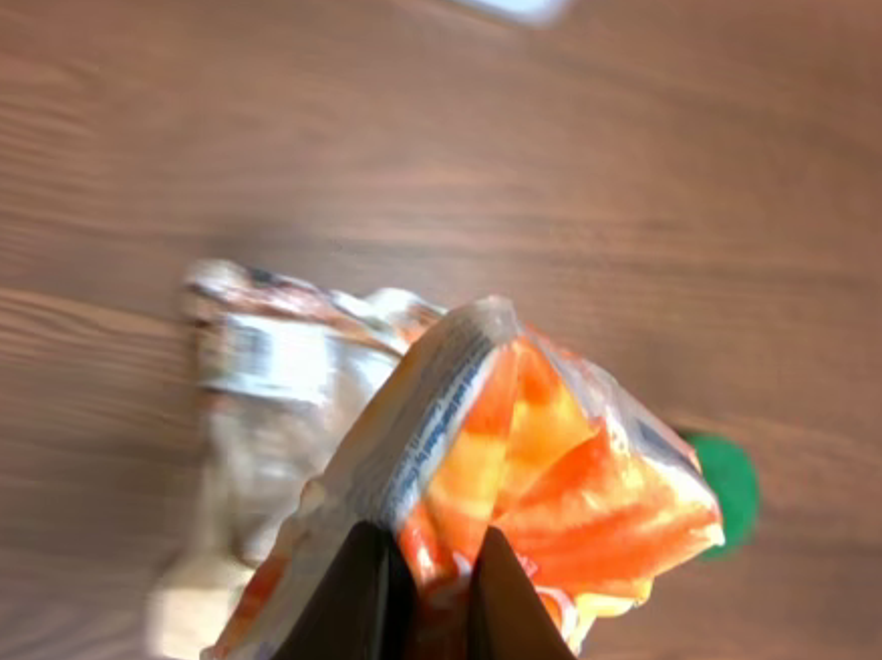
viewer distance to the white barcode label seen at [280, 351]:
330 millimetres
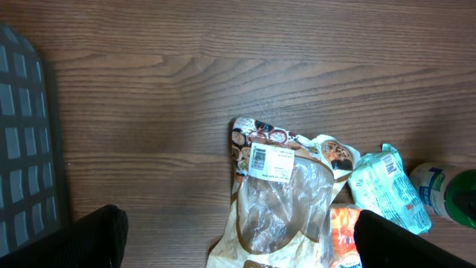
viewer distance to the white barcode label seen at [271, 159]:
270 millimetres
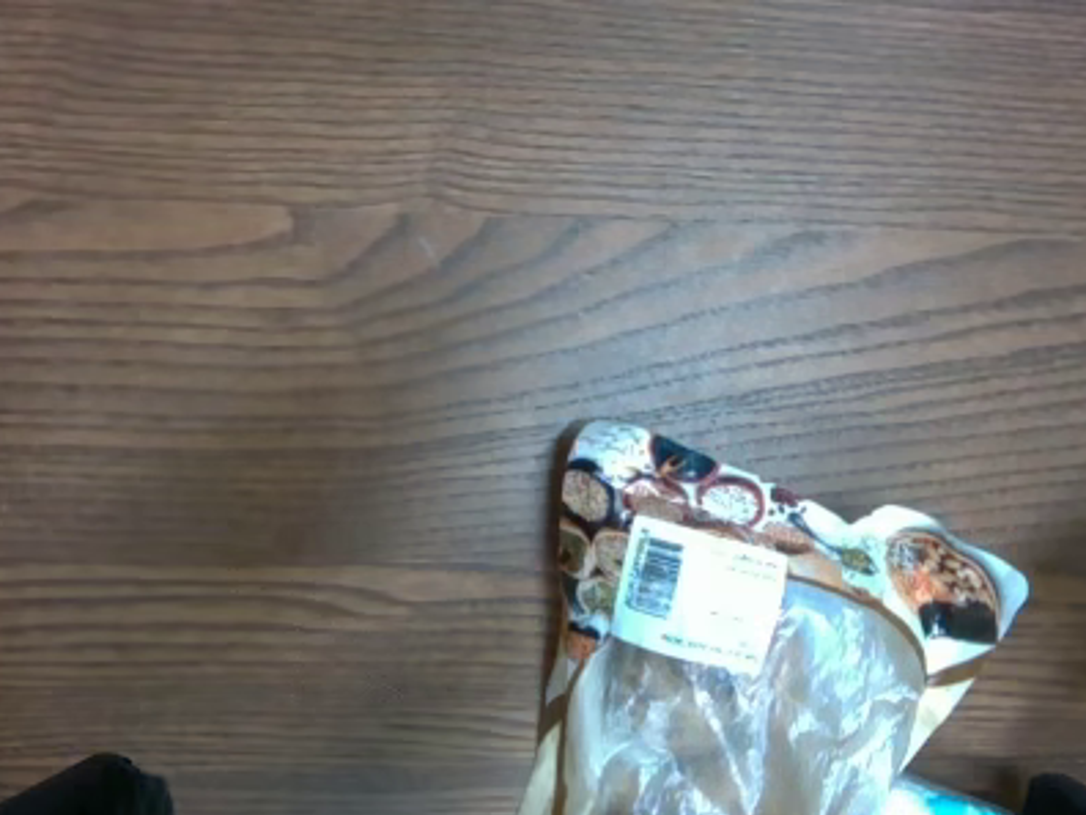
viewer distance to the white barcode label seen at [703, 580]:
271 millimetres
